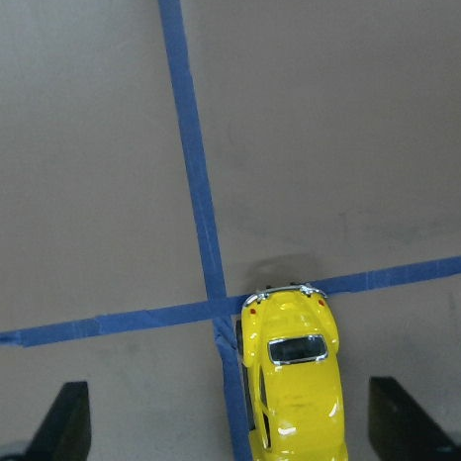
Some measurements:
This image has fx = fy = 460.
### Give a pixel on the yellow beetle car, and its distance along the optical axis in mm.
[295, 382], 209 millimetres

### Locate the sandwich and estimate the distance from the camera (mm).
I can't answer that: there isn't a sandwich in the photo.

